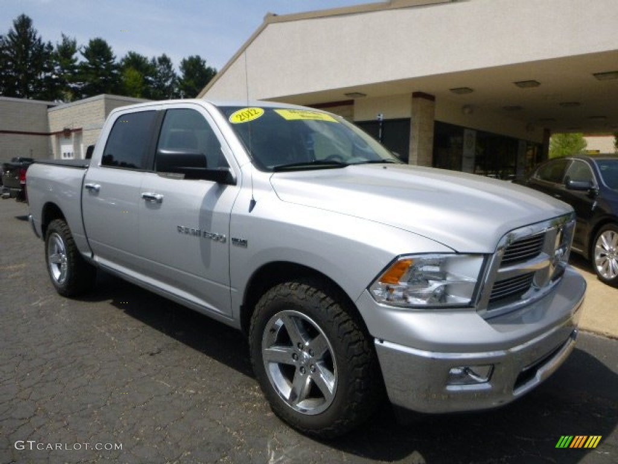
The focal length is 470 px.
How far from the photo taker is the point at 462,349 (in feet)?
6.52

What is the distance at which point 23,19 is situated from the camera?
6869 centimetres

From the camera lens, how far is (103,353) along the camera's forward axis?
367 cm

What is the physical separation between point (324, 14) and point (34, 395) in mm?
12515

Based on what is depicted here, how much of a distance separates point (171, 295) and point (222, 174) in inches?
43.7

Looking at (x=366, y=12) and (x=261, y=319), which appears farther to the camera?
(x=366, y=12)

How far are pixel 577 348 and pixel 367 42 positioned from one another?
10.2 m

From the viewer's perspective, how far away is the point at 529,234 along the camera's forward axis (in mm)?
2314

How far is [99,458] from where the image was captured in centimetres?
243

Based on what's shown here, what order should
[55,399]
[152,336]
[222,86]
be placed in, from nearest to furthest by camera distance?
[55,399]
[152,336]
[222,86]

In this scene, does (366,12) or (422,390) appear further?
(366,12)

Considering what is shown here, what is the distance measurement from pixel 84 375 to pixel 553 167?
298 inches

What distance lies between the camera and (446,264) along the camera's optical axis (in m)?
2.08

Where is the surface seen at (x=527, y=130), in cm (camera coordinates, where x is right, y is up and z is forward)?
(955, 445, 2042)

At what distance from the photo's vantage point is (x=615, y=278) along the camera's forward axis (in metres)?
5.76

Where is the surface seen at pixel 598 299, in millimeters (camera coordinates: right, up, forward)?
(3265, -758, 5254)

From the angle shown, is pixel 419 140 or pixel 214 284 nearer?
pixel 214 284

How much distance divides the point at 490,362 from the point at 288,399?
1.15 meters

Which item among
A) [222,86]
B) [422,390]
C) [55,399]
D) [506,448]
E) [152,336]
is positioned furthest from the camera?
[222,86]

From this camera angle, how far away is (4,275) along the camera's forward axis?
5.93 m

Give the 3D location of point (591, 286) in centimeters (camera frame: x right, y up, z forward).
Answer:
(352, -67, 581)

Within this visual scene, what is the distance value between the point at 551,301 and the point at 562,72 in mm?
9848

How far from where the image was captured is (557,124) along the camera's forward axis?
2053cm
